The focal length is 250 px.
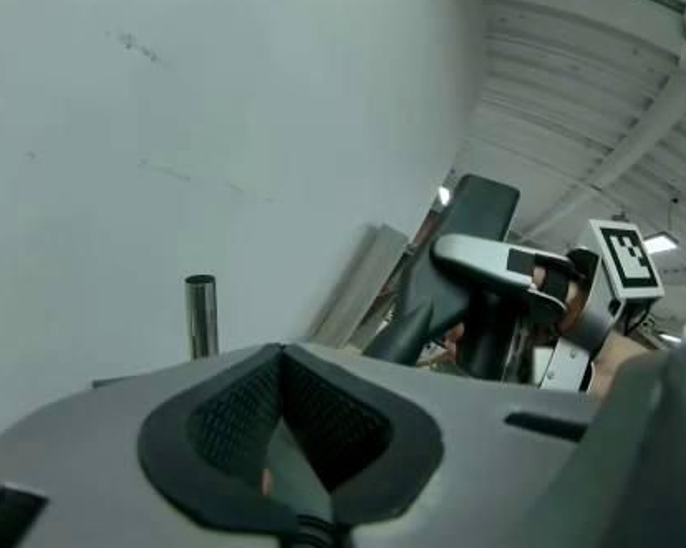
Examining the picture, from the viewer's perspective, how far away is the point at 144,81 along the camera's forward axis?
0.671 feet

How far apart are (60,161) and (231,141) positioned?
282 mm

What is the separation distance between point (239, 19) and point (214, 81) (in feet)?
0.384

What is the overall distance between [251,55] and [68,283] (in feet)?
1.655

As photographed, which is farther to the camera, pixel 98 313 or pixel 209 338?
pixel 98 313

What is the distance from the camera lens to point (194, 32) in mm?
211

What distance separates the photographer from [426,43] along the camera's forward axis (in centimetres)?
72.3

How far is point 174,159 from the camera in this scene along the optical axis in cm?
31.1

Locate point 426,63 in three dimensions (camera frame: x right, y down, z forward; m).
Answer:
(0.384, -0.811, 0.797)

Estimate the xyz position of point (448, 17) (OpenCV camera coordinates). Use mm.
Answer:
(546, -1078, 756)

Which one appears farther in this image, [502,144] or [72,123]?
[502,144]

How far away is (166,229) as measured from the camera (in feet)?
1.203

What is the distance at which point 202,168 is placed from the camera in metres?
0.360

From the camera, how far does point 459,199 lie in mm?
232

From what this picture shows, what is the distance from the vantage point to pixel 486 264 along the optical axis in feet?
0.605

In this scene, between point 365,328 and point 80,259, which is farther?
point 365,328

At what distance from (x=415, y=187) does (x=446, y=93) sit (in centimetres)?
54.5

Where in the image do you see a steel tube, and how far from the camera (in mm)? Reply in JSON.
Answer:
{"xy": [201, 313], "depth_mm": 218}
